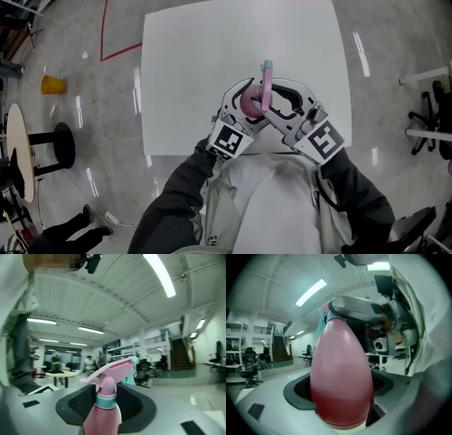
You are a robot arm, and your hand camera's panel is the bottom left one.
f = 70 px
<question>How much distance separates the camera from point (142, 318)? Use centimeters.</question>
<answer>273.6 centimeters.</answer>
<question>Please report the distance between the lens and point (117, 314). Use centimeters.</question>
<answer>256.8 centimeters.</answer>
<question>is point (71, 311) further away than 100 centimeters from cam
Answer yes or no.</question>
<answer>Yes.</answer>
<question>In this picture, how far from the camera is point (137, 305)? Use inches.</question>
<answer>86.8 inches.</answer>
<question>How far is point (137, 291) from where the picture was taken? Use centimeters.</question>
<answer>164.6 centimeters.</answer>
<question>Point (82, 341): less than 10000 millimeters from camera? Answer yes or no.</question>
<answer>Yes.</answer>
